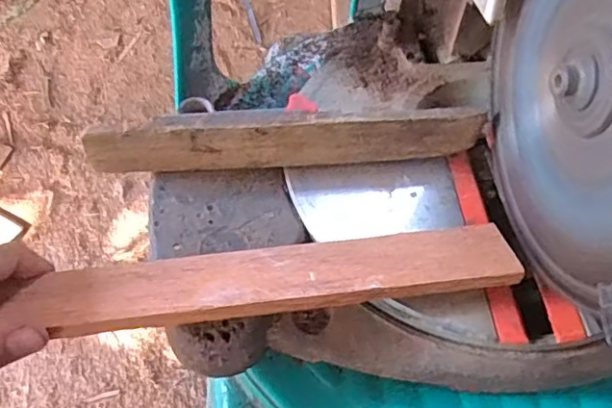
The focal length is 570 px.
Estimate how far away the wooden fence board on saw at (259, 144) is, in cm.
31.9
